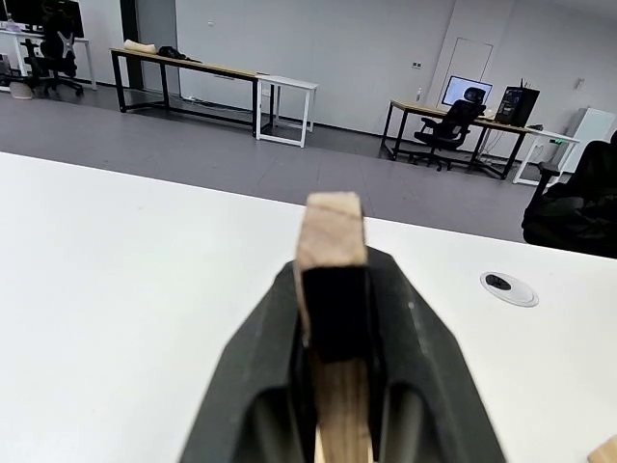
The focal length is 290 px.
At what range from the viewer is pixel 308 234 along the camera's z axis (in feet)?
0.214

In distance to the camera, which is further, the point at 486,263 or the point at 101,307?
the point at 486,263

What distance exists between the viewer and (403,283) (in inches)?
2.82

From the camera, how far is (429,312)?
0.217 feet

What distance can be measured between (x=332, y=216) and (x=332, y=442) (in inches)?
2.43

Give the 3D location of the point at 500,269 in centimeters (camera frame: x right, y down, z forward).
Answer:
(23.3, 3.0, 38.4)

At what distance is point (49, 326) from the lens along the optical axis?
209 millimetres

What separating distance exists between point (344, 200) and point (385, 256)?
0.019 m

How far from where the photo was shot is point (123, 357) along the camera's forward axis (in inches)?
7.83

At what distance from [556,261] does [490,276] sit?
14.9 centimetres

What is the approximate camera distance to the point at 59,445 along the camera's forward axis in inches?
6.04

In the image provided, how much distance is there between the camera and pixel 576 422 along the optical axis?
21.0 centimetres

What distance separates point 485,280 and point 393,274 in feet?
1.101

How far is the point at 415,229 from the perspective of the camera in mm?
436

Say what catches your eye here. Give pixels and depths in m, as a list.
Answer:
- short crossbar [332, 227]: 0.067 m

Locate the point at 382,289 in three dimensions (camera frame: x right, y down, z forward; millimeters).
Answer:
(14, 10, 69)

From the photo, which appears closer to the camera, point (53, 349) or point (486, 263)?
point (53, 349)
